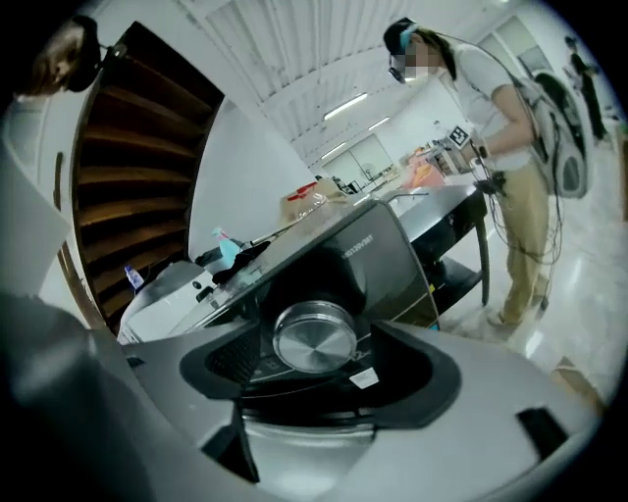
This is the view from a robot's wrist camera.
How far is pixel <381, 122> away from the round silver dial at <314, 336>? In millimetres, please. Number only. 7070
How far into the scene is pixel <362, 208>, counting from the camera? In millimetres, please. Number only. 98
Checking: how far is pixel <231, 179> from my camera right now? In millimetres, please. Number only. 1388
